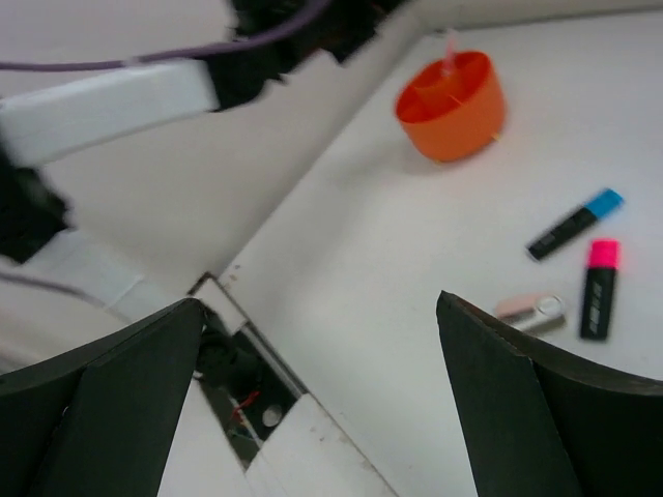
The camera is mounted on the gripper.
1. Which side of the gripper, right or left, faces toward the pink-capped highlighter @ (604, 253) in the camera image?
Right
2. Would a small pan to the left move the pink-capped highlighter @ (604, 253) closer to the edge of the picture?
Yes
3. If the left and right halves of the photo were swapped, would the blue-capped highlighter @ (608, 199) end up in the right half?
No
